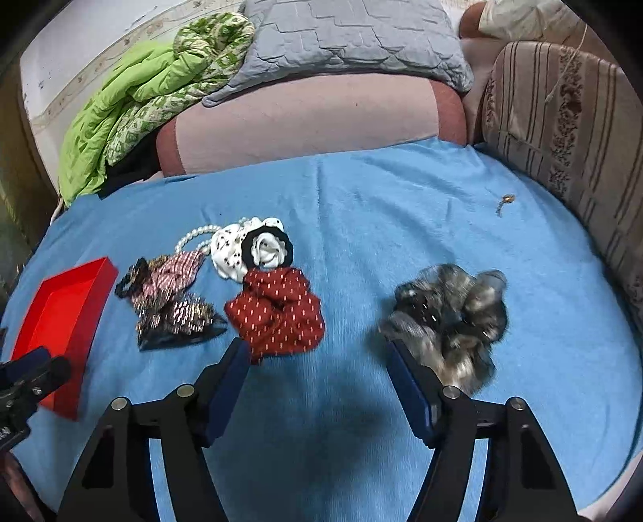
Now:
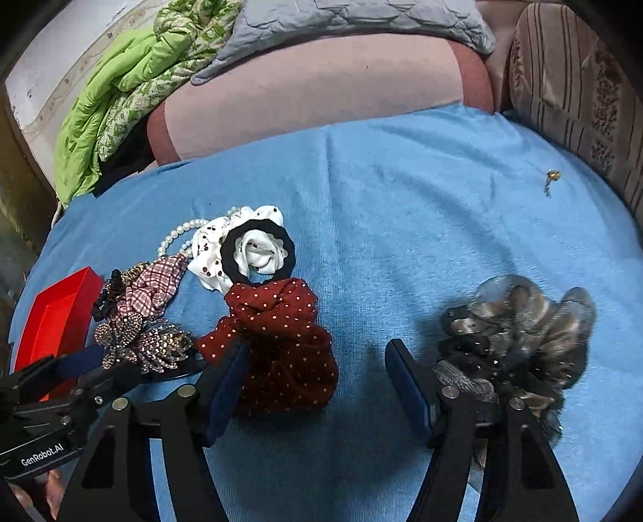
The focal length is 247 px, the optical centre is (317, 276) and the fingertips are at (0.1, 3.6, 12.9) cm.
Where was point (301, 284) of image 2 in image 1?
[298, 272]
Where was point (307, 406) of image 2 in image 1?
[303, 346]
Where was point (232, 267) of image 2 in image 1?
[249, 258]
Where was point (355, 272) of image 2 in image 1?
[336, 267]
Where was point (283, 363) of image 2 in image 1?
[288, 317]
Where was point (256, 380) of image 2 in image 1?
[268, 330]
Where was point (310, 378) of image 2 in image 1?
[306, 328]
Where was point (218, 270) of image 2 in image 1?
[236, 261]
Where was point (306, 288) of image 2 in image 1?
[302, 275]
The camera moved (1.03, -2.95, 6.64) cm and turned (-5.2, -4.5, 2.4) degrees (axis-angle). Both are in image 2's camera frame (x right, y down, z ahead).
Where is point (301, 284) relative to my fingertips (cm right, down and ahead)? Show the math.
Match in image 1: (298, 272)
Lens distortion: small
Without the rotation = (298, 272) rotated by (5.2, 4.5, -2.4) degrees = (317, 250)
Parallax in y = 250 - 284 = -34 px
Pixels from centre = 250 - 276 = -26 px
Depth = (focal length * move down - pixels from centre * move ahead) / parallax = (247 * (-2.95) - (-26) * 6.64) / (-34) = (-728.65 - (-172.64)) / (-34) = -556.01 / (-34) = 16.4 cm
Right of the camera = (x - centre x) * depth / focal length = (301 - 317) * 16.4 / 247 = -1.1 cm
Down from the camera = (y - centre y) * depth / focal length = (284 - 276) * 16.4 / 247 = 0.5 cm
Offset = (right, down, depth) - fingertips = (-1.1, 0.5, 16.4) - (0.1, 3.6, 12.9) = (-1.2, -3.1, 3.5) cm
Would closing now pinch that exact spot? no
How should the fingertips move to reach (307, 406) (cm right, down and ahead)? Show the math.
Match in image 1: (303, 346)
Lens distortion: too large to triangulate
Estimated depth ≈ 11.2 cm
Right of the camera ≈ -0.5 cm
Down from the camera ≈ 6.5 cm
Offset = (right, down, depth) - fingertips = (-0.5, 6.5, 11.2) - (0.1, 3.6, 12.9) = (-0.6, 2.9, -1.7) cm
Would closing now pinch that exact spot? no
